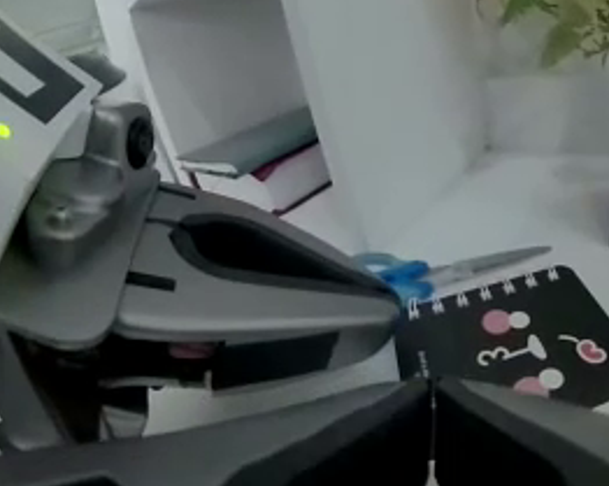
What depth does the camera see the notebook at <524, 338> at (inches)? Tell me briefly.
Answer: From where the picture was taken, the notebook at <524, 338> is about 5.2 inches away.
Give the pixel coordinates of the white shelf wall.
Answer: <335, 33>
